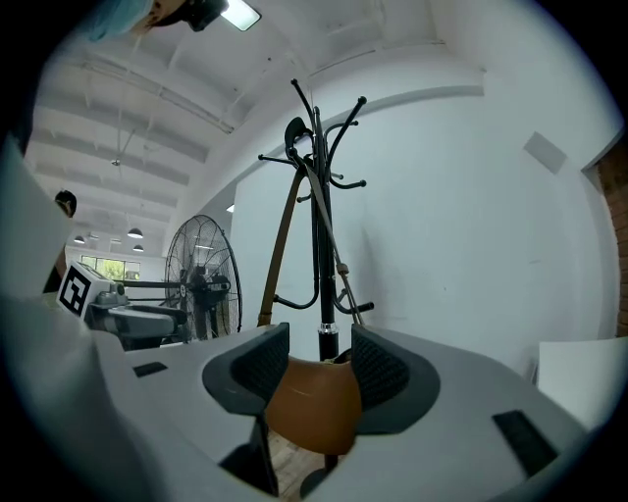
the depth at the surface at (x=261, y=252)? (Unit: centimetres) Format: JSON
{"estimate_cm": 104.3}
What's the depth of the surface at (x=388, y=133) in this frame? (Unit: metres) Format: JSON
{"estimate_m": 0.657}
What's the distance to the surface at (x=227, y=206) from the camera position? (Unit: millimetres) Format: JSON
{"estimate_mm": 1781}
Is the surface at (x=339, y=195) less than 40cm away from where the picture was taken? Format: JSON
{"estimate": false}
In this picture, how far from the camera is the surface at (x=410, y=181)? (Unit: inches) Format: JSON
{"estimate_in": 23.2}
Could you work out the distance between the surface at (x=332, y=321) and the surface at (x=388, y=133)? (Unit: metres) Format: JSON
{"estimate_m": 0.964}
